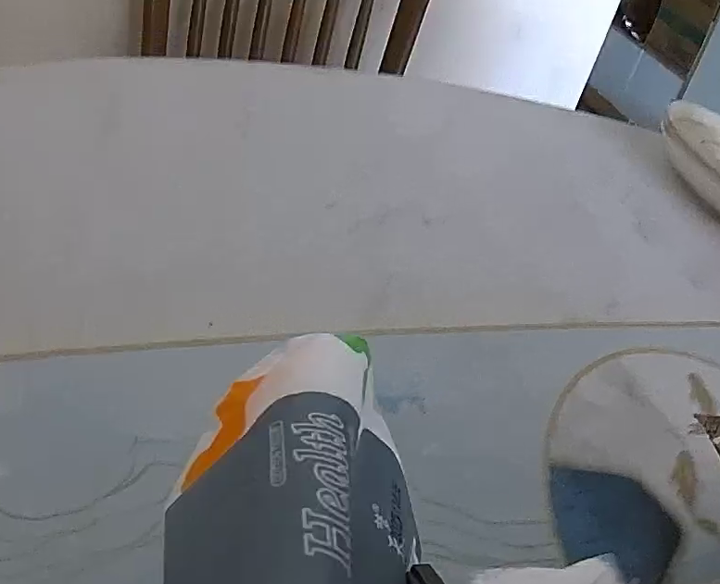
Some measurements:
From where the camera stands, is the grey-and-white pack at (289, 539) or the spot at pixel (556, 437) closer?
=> the grey-and-white pack at (289, 539)
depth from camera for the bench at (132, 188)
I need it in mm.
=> 365 mm
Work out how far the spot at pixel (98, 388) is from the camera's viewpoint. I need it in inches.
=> 10.2 in
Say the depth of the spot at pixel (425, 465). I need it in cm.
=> 27.1 cm
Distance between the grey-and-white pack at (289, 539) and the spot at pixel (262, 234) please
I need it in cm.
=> 27.9 cm
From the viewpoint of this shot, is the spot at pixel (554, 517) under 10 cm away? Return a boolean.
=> false
